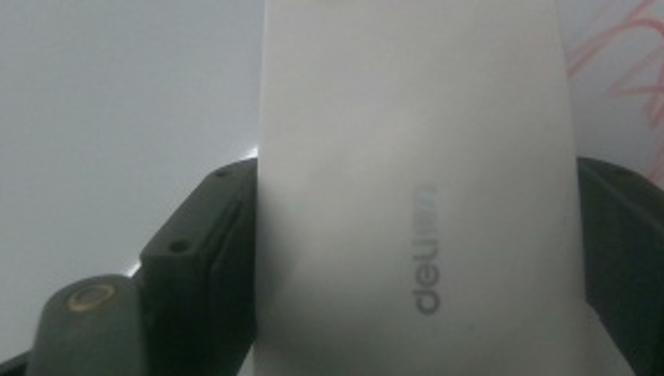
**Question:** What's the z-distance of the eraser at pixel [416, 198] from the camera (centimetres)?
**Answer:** Close to 8.9 cm.

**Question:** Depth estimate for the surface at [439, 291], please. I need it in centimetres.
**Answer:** It's about 8.6 cm away.

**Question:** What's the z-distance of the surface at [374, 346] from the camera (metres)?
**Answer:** About 0.085 m from the camera.

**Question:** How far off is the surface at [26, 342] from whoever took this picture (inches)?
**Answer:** The depth is 4.7 in.

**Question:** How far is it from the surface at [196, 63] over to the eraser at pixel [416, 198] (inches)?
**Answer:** About 2.7 in, straight-line.

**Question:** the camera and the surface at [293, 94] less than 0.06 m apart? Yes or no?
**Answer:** no

